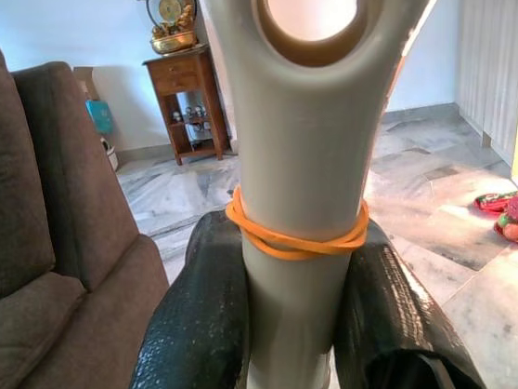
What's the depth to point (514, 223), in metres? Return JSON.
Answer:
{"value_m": 1.227}
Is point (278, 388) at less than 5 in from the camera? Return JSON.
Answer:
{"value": true}
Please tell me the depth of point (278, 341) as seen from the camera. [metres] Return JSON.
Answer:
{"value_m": 0.077}
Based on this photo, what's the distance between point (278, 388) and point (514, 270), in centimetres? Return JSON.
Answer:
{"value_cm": 130.5}
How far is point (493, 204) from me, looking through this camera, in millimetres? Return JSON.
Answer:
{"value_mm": 1376}
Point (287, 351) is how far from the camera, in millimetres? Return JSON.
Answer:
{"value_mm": 78}
